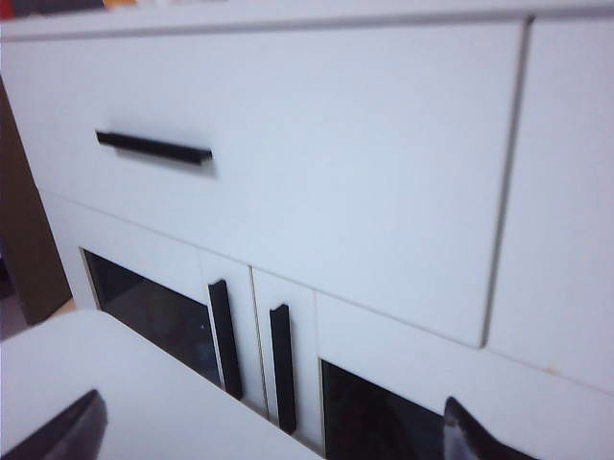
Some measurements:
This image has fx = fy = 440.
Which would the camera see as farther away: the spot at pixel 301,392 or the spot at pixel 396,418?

The spot at pixel 301,392.

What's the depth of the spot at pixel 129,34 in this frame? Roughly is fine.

Around 0.36 meters.

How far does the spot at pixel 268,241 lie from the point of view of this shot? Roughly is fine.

Around 0.35 meters.

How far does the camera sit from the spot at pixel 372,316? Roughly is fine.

Around 0.32 meters.

